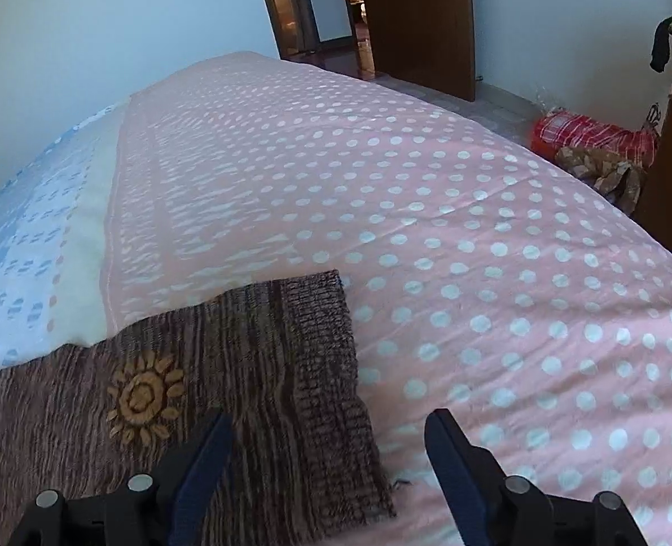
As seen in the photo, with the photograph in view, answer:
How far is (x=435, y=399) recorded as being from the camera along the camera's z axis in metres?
0.15

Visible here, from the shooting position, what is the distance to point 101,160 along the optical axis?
498 millimetres

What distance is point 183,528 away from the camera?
56 millimetres

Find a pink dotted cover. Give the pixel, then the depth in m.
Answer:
[436, 217], 0.243 m

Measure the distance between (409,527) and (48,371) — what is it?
0.28 metres

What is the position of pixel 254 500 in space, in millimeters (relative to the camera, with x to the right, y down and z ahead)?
(-37, 102, 129)

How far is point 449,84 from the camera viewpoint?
186.3 centimetres

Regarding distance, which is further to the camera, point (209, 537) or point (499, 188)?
point (499, 188)

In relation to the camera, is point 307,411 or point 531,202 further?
point 531,202

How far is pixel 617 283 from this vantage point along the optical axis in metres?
0.18

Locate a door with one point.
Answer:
(413, 8)

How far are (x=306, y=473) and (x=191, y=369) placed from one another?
9.2 cm

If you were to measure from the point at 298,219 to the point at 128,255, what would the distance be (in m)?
0.16

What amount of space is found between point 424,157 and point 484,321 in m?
0.18

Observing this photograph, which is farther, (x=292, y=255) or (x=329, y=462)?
(x=292, y=255)

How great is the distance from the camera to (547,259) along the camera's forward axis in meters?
0.20

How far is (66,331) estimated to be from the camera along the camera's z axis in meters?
0.23

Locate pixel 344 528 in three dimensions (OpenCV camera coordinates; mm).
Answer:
(4, 107, 118)

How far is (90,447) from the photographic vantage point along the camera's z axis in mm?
154

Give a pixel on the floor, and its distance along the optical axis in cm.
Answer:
(508, 115), 161.8 cm
